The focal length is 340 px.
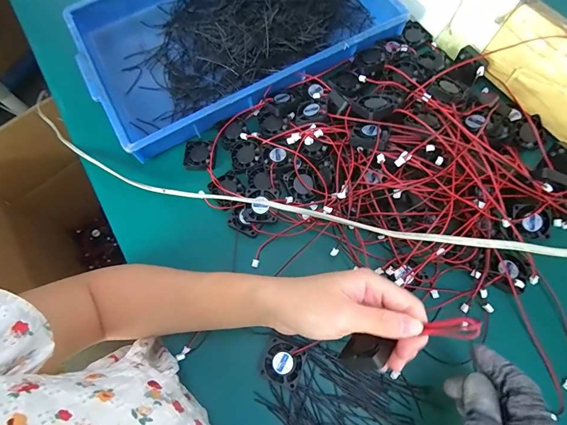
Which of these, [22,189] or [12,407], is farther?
[22,189]

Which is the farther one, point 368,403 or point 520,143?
point 520,143

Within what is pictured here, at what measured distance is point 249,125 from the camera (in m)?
0.470

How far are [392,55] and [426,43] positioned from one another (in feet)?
0.230

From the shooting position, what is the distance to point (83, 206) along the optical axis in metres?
1.054

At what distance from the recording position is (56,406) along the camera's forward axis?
0.659 ft

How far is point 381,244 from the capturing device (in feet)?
1.342

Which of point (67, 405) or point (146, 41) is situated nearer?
point (67, 405)

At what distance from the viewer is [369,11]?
1.734 feet

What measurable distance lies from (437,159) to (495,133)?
100 mm

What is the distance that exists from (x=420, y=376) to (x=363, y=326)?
6.13 inches

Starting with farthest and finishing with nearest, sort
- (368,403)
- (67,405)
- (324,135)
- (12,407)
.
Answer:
1. (324,135)
2. (368,403)
3. (67,405)
4. (12,407)

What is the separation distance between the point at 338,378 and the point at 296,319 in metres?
0.137

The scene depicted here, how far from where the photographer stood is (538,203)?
391mm

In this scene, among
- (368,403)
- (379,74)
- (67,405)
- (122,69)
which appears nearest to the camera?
(67,405)

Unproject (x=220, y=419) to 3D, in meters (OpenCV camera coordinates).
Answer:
(-0.063, 0.206, 0.340)

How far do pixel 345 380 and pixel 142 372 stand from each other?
198 millimetres

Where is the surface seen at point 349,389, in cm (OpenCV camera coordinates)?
(6.7, 18.0, 34.9)

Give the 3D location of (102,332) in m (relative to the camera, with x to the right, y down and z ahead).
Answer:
(-0.184, 0.122, 0.344)

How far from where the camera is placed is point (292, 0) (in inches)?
19.86

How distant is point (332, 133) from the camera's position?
1.329 feet

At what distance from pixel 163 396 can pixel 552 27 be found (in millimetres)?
547

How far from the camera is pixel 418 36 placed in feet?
1.664
